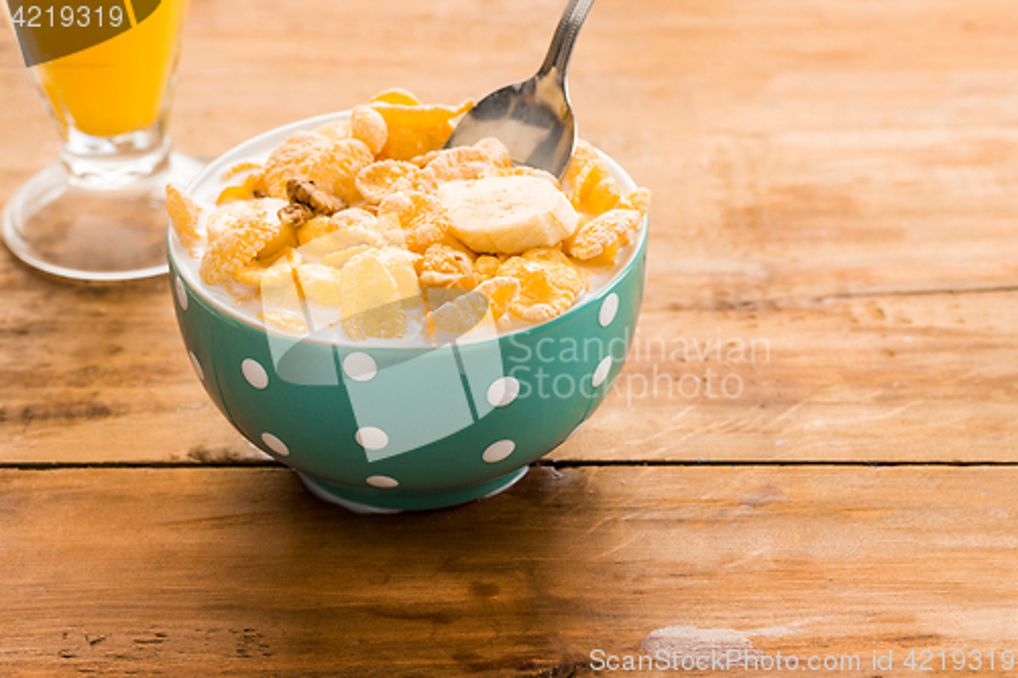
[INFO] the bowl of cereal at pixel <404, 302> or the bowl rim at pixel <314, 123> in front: bowl of cereal
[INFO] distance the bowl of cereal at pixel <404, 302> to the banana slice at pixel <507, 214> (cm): 3.9
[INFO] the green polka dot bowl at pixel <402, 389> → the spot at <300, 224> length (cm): 5.7
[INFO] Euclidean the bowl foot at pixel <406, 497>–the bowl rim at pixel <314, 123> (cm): 11.3
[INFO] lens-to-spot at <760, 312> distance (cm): 51.5
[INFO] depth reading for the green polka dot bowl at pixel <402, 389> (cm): 37.2
